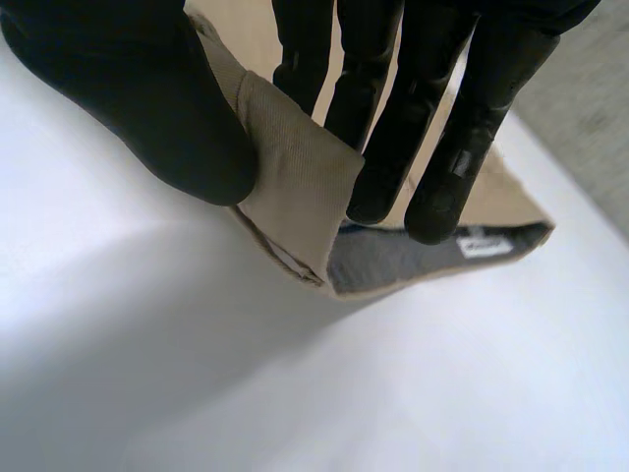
Can you tell if the spot at <533, 429> is closer to the camera than the spot at <66, 365>? Yes or no? Answer: no
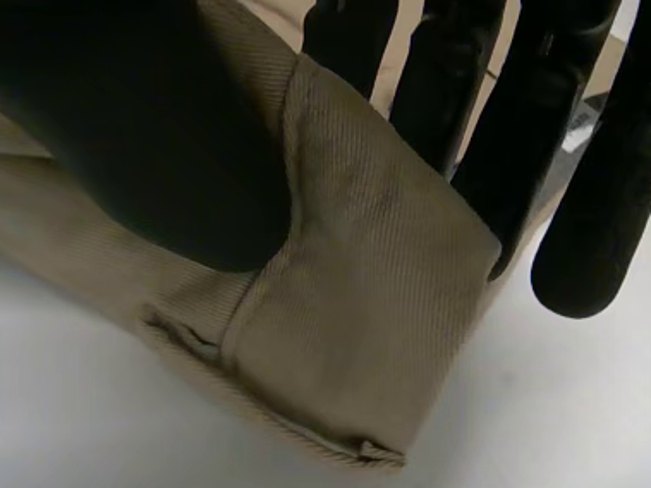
Can you tell if the spot at <241, 402> is closer to the camera than the spot at <497, 349>? Yes or no? Answer: yes
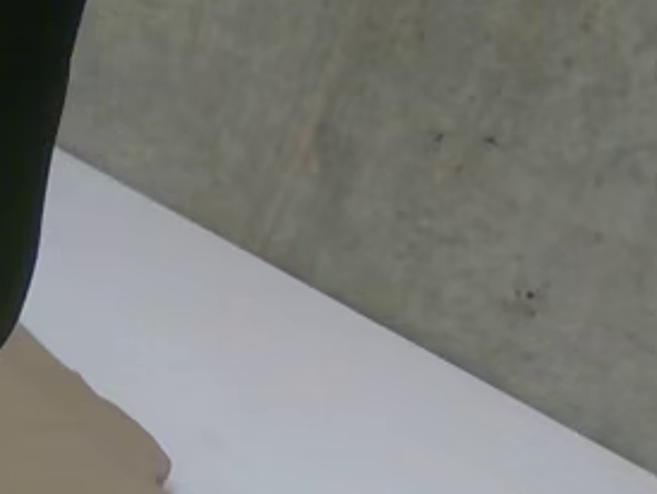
Can you tell if the spot at <212, 490> is closer to the camera than the spot at <449, 245>? Yes or no? Answer: yes
